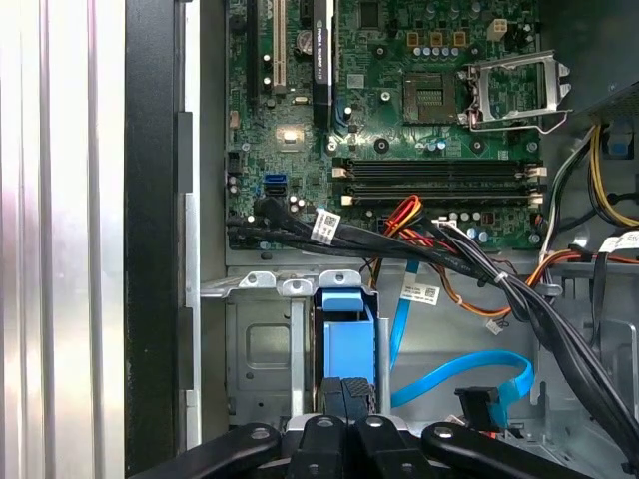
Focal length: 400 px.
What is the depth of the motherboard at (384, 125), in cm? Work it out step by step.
Actual span ~ 22.7 cm
Endpoints: (228, 125), (525, 125)
Span in the image = 525 - 228 = 297 px
Distance from the camera = focal length * actual span / span in the image = 400 * 22.7 / 297 = 30.6 cm
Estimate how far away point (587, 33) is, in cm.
26.6
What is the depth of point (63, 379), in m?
0.319
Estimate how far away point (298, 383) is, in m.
0.166
